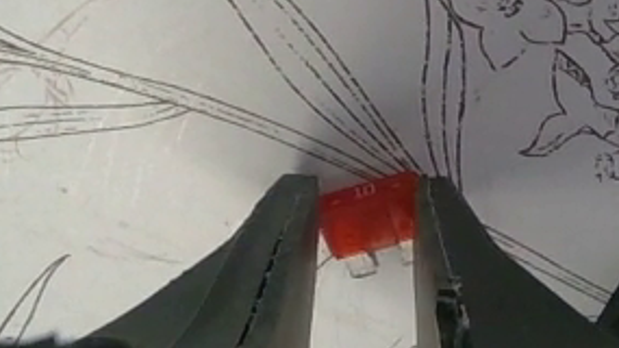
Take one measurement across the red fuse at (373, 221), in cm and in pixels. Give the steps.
Actual size ≈ 1.2 cm
Edges: (363, 182), (380, 248)
Size in the image = √((380 − 363)² + (248 − 182)²) = 68 px
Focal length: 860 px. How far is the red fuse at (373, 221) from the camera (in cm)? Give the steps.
Depth = focal length × actual size ÷ size in the image = 860 × 1.2 ÷ 68 = 15.2 cm
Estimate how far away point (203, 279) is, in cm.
9.5
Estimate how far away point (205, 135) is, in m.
0.15
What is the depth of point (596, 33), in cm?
14.3
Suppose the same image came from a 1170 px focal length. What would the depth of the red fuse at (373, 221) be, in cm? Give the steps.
Depth = focal length × actual size ÷ size in the image = 1170 × 1.2 ÷ 68 = 20.6 cm
